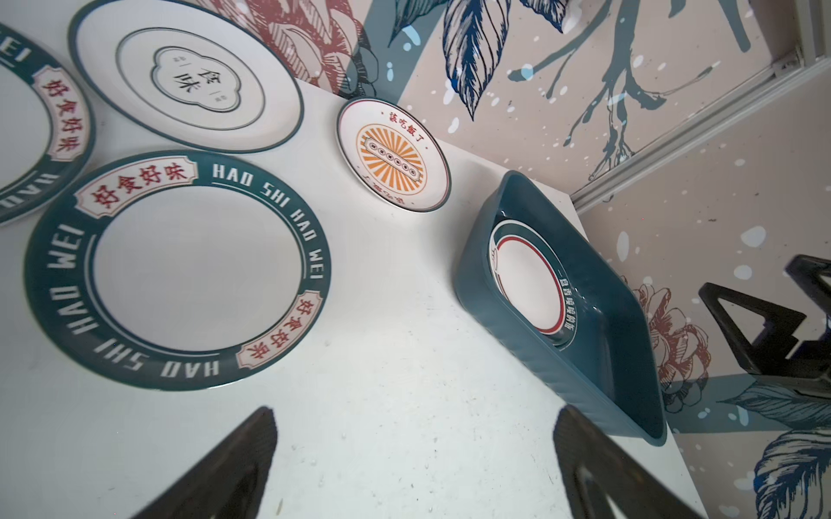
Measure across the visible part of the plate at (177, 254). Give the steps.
Real size ~ 17.5 cm
Edges: (177, 150), (177, 389)
Size in pixels = 389 - 150 = 239 px
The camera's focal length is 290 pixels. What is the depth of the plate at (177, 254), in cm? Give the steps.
Depth = focal length * real size / size in pixels = 290 * 17.5 / 239 = 21.2 cm
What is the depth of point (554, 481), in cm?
33.7
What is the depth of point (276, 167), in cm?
30.6
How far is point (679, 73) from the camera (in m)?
0.500
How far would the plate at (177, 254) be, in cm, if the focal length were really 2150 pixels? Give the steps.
Depth = focal length * real size / size in pixels = 2150 * 17.5 / 239 = 157.4 cm
